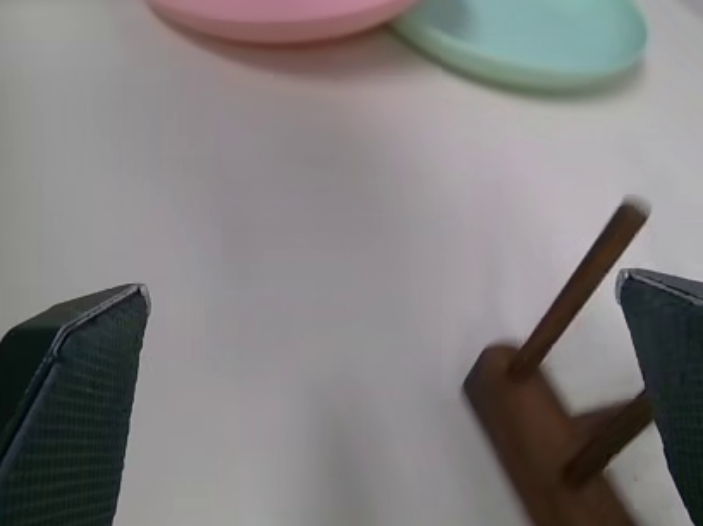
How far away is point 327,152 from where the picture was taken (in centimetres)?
31.8

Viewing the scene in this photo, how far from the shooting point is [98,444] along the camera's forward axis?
0.256ft

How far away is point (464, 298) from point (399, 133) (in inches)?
4.10

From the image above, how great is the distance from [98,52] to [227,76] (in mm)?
65

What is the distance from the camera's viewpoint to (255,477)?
204 millimetres

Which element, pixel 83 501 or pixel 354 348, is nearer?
pixel 83 501

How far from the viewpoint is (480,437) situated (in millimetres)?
234

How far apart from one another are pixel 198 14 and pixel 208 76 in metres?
0.035

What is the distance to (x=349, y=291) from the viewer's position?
26.3 cm

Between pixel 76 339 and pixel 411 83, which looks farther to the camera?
pixel 411 83

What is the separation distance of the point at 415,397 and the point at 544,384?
44 mm

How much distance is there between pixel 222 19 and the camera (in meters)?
0.343

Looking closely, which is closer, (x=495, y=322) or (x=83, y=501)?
(x=83, y=501)

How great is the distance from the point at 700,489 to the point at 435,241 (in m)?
0.213

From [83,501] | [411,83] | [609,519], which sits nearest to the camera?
[83,501]

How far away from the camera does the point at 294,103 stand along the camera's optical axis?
0.338m

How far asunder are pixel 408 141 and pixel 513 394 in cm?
15.3

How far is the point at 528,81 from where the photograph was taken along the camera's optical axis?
394 mm

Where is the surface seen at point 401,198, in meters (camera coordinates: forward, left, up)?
(0.306, -0.022, 0.029)

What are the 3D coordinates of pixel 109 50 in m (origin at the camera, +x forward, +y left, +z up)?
(0.336, 0.122, 0.107)

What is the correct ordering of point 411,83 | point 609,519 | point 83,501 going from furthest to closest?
1. point 411,83
2. point 609,519
3. point 83,501

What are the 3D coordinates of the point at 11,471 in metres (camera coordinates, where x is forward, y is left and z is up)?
(0.059, 0.031, -0.019)

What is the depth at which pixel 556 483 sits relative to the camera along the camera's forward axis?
20.9 cm
